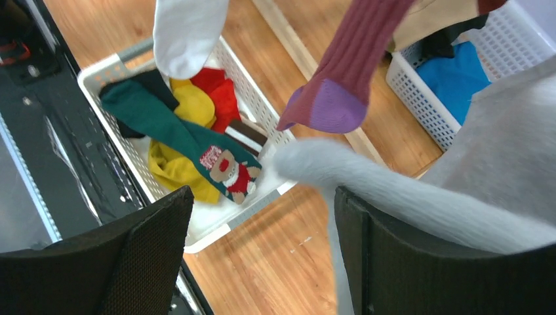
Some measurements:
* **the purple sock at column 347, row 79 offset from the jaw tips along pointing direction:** 8.6 cm
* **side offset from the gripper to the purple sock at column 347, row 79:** 5.6 cm right
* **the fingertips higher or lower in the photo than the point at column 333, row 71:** lower
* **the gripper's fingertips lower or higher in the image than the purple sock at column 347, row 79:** lower
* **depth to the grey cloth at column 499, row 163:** 14.5 cm
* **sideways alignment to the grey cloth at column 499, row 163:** 12.2 cm right
